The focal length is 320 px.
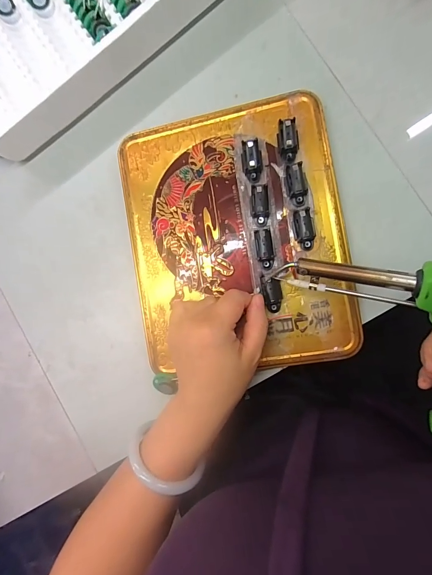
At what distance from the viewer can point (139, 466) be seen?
0.26m

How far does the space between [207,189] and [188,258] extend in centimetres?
6.5

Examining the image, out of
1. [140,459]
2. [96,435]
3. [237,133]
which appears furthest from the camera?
[96,435]

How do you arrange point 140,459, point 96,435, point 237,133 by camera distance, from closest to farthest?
point 140,459
point 237,133
point 96,435

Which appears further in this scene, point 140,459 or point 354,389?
point 354,389

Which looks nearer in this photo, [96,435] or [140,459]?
[140,459]

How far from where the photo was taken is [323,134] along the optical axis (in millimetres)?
277

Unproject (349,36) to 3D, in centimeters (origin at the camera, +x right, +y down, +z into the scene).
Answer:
(12.2, -22.8, 28.7)

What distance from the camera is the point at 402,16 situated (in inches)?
11.04

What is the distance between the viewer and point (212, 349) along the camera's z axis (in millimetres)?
230

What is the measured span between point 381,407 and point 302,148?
0.27 meters

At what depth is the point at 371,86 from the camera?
284 mm

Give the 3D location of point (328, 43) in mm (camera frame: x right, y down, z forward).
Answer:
(103, -224, 290)

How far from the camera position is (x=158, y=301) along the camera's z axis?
300mm

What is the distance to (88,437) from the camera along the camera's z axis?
0.33 metres

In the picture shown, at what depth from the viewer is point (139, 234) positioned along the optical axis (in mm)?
303

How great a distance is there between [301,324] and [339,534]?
0.15 meters

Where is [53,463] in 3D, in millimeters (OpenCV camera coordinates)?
(-172, 186, 334)

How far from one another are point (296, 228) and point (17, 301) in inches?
11.74

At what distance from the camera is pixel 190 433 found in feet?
0.81

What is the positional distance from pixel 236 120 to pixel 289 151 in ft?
0.19

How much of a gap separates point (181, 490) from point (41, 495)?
18.8 cm

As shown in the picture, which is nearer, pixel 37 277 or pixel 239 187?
pixel 239 187
